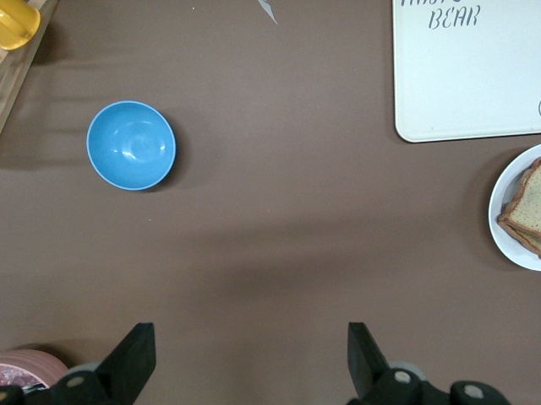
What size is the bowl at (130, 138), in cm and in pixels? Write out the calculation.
Real size ≈ 13.6 cm
Opposite edges: (131, 100), (131, 190)
Size in the image = 190 - 100 = 90 px
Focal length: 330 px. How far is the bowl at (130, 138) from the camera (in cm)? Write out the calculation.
Depth = focal length * real size / size in the image = 330 * 13.6 / 90 = 49.9 cm
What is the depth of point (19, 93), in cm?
52.6
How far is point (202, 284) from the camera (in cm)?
57.5
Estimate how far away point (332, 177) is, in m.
0.553
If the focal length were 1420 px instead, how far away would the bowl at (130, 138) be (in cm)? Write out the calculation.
Depth = focal length * real size / size in the image = 1420 * 13.6 / 90 = 214.6 cm
